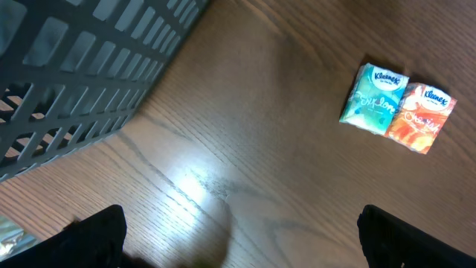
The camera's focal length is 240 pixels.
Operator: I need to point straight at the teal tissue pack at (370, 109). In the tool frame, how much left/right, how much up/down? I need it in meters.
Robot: right 0.155 m, down 0.025 m
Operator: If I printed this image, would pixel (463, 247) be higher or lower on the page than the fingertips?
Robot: lower
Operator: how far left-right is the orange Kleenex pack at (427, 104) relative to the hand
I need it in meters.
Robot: right 0.219 m
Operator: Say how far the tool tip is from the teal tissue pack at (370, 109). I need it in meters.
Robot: 0.252 m
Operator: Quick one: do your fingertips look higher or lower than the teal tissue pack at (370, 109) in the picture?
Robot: lower
